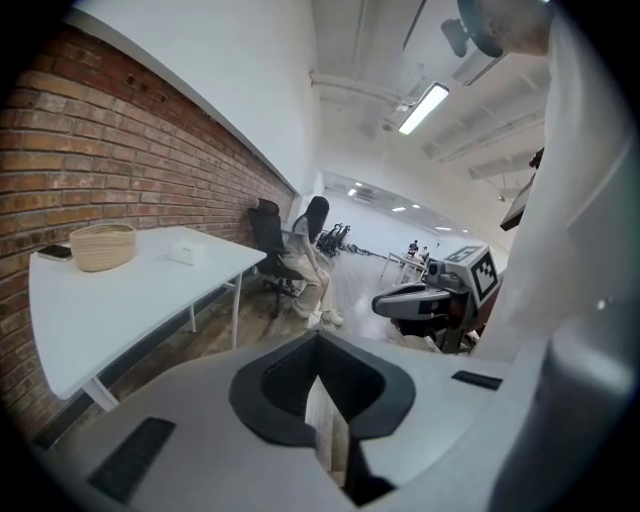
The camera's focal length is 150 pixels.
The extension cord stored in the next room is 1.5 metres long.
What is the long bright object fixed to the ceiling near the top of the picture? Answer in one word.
Light
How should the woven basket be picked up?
Grip it gently by its rim or sides so the soft weave isn't crushed.
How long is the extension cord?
The extension cord is 1.5 metres long.
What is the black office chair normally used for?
It is normally used for sitting on, such as when working at a desk.
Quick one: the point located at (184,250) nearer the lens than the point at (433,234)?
yes
